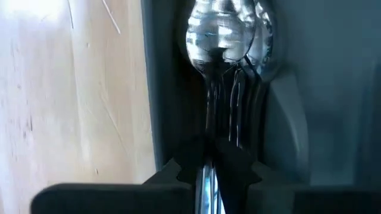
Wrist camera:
Operator: How much reach is still needed along the approach axis to get level with the spoon at pixel (211, 70)? (in centimetres)
Robot: 0.6 cm
Operator: To aim straight at the spoon at pixel (211, 70), how far up or down in the gripper frame should the gripper travel? (in centimetres)
Robot: up 3.9 cm
